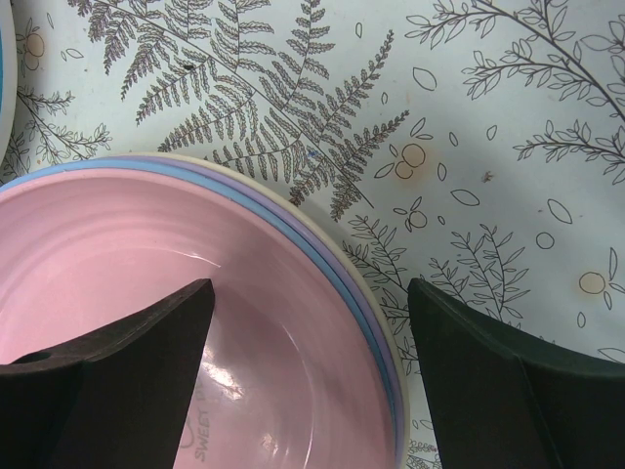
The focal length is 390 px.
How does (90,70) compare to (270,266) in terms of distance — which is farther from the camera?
(90,70)

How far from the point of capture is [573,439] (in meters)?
0.059

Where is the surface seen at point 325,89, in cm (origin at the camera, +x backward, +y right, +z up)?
(-14.6, 0.5, 5.7)

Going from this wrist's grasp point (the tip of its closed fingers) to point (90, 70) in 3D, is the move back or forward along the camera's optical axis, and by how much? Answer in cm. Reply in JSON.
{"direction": "forward", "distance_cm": 2.1}

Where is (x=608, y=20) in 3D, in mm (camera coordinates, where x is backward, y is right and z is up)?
(-119, 92, 68)

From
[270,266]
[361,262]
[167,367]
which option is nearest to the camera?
[167,367]

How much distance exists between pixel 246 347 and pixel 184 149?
88 mm

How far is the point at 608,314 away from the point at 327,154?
0.389ft

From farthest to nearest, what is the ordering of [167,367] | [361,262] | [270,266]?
[361,262] → [270,266] → [167,367]

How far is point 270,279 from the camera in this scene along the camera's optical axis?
0.131 m

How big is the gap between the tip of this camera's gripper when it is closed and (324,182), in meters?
0.042

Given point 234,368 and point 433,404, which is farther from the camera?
point 234,368

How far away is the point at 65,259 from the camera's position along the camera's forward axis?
0.153m

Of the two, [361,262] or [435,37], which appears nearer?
[435,37]

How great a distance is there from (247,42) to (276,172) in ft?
0.169

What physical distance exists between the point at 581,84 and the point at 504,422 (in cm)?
11.1

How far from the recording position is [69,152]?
0.183 m

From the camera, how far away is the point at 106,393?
0.073m

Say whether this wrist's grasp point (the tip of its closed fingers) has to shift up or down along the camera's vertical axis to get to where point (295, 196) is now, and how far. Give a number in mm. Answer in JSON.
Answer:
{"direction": "up", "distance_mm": 36}

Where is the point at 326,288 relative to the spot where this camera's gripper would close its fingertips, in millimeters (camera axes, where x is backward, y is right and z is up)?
(28, 6, 3)

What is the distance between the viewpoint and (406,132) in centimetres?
14.2

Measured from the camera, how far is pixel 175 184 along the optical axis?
0.401 feet

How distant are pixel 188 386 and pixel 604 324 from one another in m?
0.148

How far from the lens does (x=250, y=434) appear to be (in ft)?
0.497

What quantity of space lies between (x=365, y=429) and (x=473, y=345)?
5.9 cm

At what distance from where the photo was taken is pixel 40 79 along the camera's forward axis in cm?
17.8

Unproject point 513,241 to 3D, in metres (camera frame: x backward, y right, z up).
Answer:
(-0.140, 0.074, -0.001)
